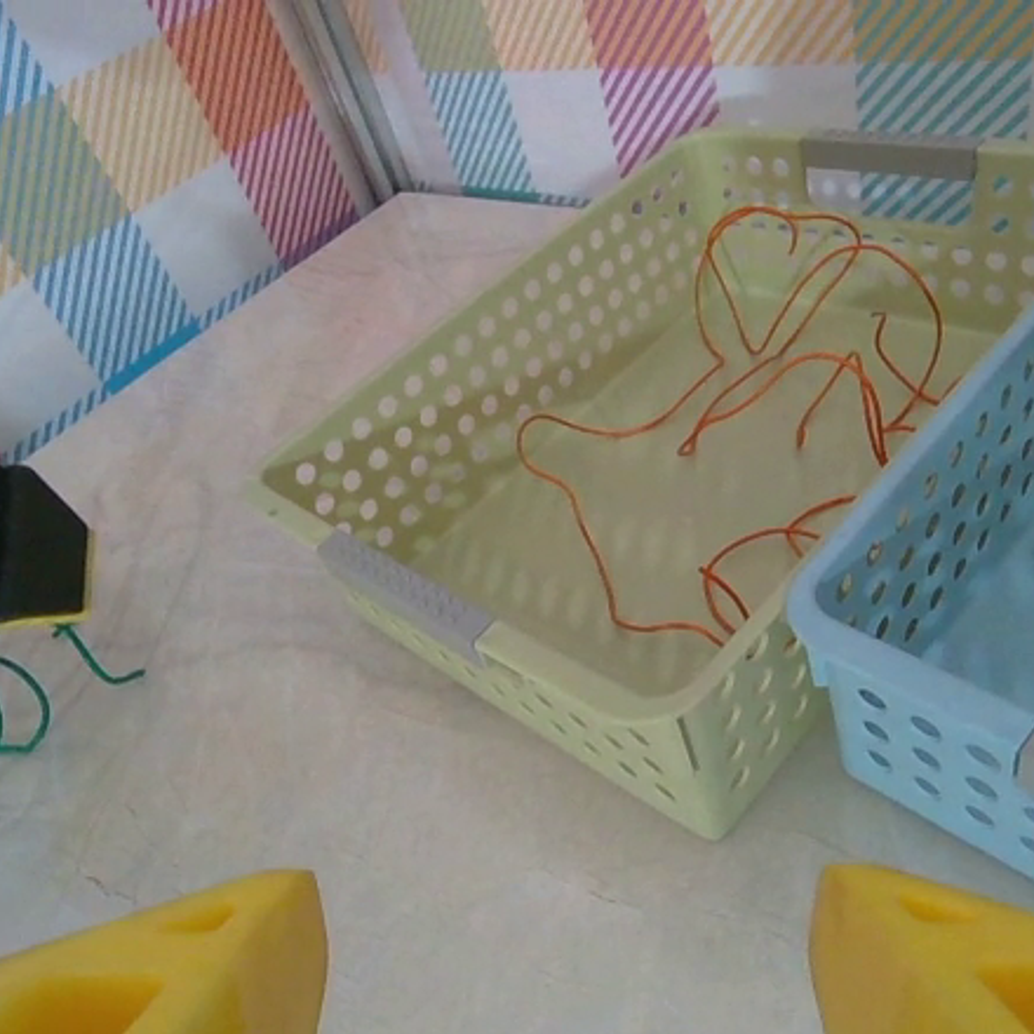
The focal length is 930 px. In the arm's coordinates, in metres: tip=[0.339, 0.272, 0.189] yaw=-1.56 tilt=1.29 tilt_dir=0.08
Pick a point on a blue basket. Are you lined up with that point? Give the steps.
Blue basket: pixel (915, 708)
Spot straight below the gripper: below the image
Error right in the image ≈ 0.058 m
Error up in the image ≈ 0.084 m
Image right, in the arm's axes = (cos(yaw), sin(yaw)) = (cos(-1.56), sin(-1.56)) = (0.011, -1.000)
Image up, in the arm's axes = (-sin(yaw), cos(yaw)) = (1.000, 0.011)
Move = error right × image right + error up × image up = 0.058 × (0.011, -1.000) + 0.084 × (1.000, 0.011) = (0.085, -0.057) m
Goal = tip + move = (0.339, 0.272) + (0.085, -0.057) = (0.424, 0.215) m
Length of the move = √(0.085² + (-0.057)²) = 0.102 m
Lined up (within 0.02 m)? 0.102 ≥ 0.02, so no
